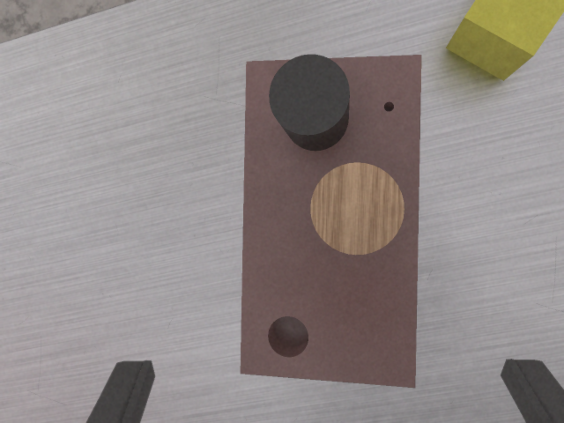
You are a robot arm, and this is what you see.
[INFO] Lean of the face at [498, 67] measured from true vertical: 0°
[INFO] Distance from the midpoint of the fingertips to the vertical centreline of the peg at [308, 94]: 92 mm
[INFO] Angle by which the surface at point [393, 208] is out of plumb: 90°
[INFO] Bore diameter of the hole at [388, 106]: 5 mm
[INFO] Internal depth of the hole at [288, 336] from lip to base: 18 mm
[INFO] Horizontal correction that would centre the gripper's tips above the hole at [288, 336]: 41 mm
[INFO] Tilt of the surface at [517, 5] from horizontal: 0°
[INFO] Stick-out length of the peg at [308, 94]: 47 mm
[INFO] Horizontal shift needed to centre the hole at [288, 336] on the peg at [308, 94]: 122 mm
